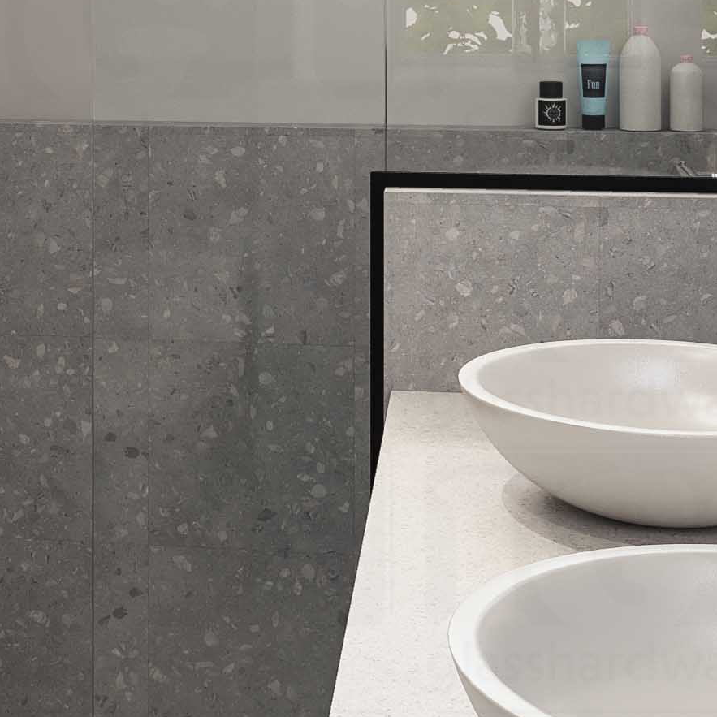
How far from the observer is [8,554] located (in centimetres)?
294

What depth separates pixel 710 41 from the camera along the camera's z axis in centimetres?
215

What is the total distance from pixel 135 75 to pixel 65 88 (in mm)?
761

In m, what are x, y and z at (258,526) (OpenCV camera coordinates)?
(-0.15, 0.25, 2.26)

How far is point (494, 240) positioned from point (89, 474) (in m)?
1.10

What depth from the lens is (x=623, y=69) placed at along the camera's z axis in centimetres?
215

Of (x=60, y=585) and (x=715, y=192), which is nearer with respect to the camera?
(x=715, y=192)

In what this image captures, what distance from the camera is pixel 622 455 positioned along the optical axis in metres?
1.55

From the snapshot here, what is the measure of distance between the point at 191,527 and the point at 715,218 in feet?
2.90

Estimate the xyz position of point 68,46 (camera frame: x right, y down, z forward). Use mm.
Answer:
(-562, -604, 2828)

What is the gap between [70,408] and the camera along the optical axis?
2.89m

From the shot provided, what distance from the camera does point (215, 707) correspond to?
7.76 ft

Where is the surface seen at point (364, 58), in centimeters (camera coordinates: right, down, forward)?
(1, -43, 213)

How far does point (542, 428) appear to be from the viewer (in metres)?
1.59

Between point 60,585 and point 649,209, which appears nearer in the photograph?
point 649,209

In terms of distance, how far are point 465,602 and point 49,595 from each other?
76.7 inches

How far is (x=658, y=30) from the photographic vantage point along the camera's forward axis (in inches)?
83.7

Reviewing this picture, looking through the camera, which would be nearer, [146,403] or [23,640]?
[146,403]

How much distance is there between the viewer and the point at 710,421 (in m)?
1.96

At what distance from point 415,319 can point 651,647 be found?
0.99 m

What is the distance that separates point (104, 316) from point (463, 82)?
632 mm
